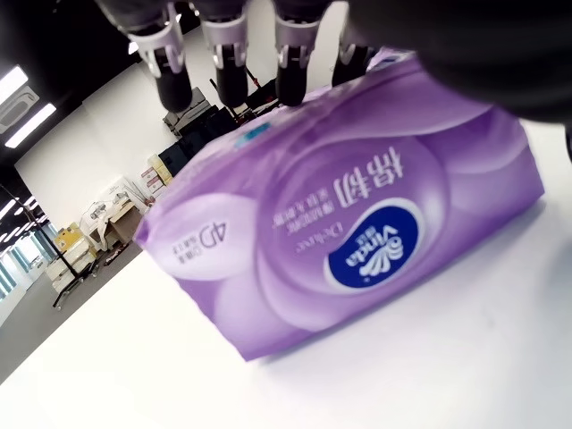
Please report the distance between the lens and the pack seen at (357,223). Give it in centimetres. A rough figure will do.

Looks like 11 cm.

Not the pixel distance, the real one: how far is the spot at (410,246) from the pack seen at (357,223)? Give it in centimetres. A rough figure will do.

Just about 2 cm.

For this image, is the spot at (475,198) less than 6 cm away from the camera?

no

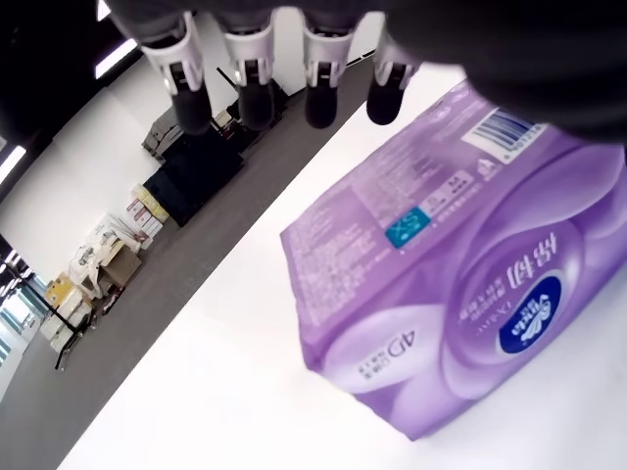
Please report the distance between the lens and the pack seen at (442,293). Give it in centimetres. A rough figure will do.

Looks like 11 cm.

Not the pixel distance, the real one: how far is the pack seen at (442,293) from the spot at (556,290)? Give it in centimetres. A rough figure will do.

Just about 5 cm.

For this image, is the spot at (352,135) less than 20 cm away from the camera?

no

